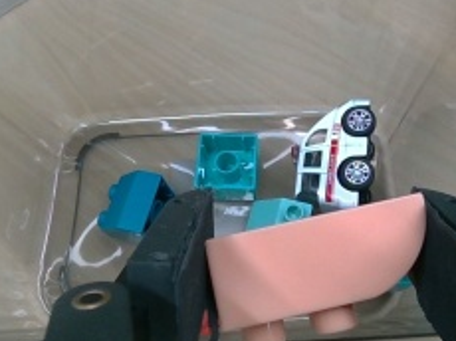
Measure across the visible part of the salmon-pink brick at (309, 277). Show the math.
True size ≈ 4.4 cm
Edge pixels: (217, 298), (418, 253)
Size in pixels = √((418 - 217)² + (298 - 253)²) = 206 px
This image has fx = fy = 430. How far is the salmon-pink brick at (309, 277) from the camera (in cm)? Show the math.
Depth = focal length × true size / size in pixels = 430 × 4.4 / 206 = 9.2 cm
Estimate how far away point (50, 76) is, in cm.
28.4
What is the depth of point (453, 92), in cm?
17.5
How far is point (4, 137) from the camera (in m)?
0.269
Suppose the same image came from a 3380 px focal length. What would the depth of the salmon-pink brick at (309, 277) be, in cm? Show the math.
Depth = focal length × true size / size in pixels = 3380 × 4.4 / 206 = 72.2 cm
